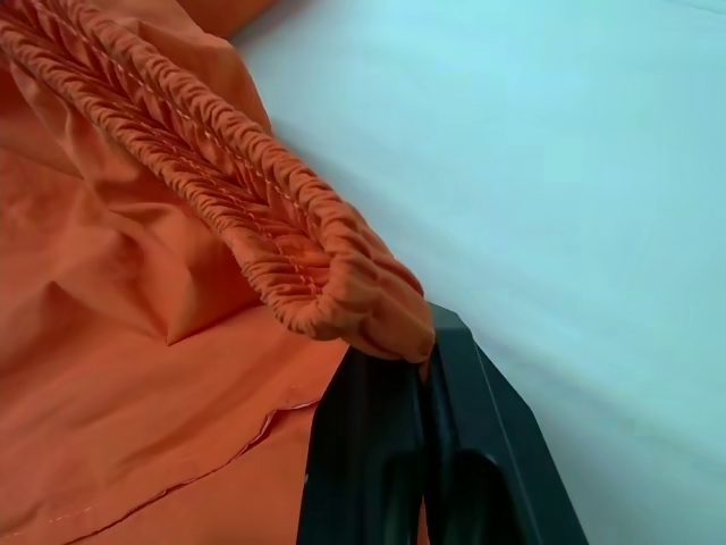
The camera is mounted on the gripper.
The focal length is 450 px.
What distance is pixel (38, 512) from the camera at (inches)?
Answer:
4.9
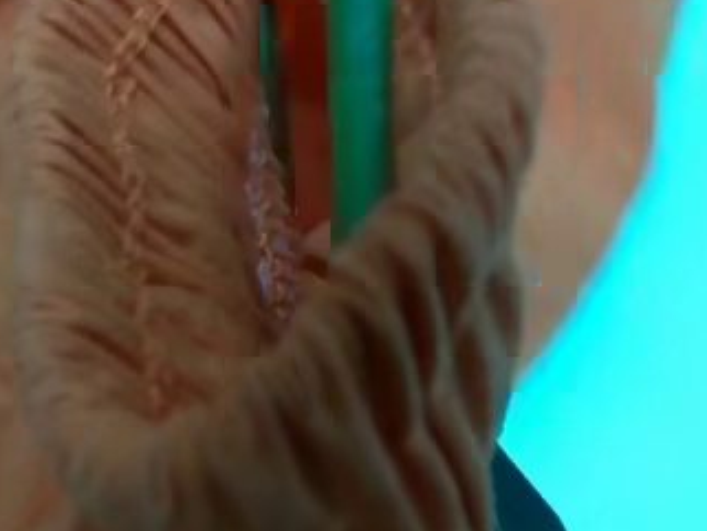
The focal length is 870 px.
What distance is pixel (36, 67) from the camera at (inches)?
Answer:
2.7
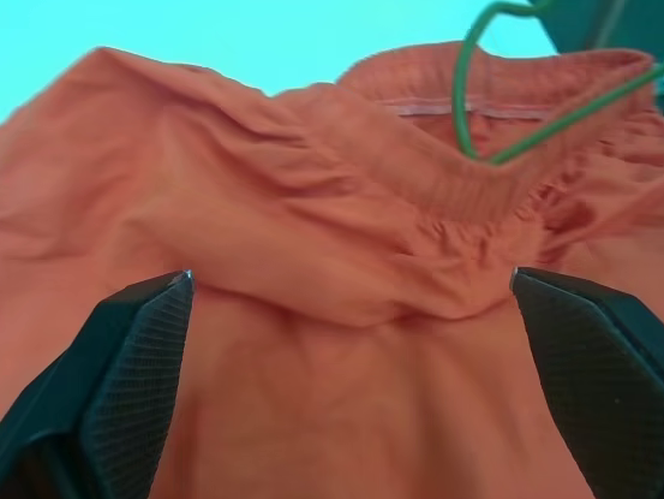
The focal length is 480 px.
What distance is pixel (389, 197) from the camera at (inches)?
Answer:
6.8
